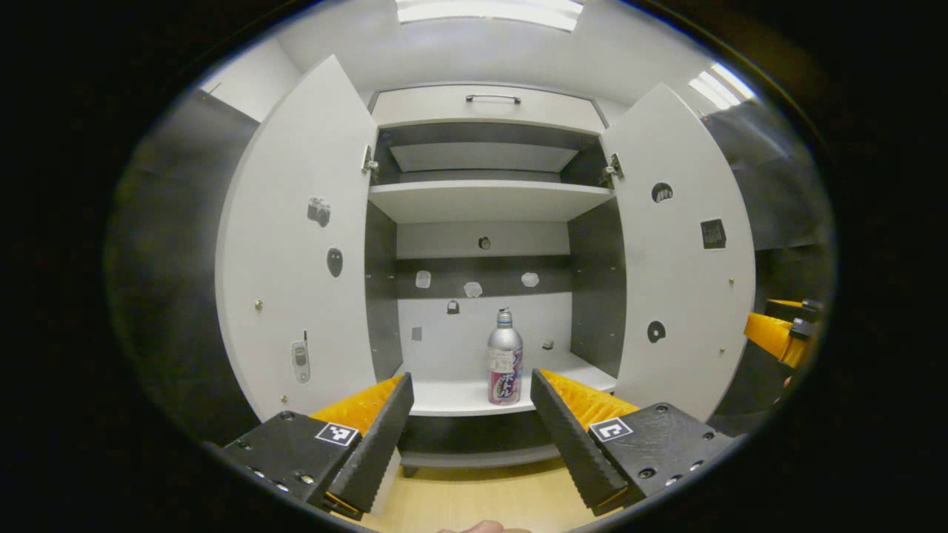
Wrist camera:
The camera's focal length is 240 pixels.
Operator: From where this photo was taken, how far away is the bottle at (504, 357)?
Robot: About 13.8 in from the camera.
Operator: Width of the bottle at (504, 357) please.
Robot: That'd be about 2.3 in.
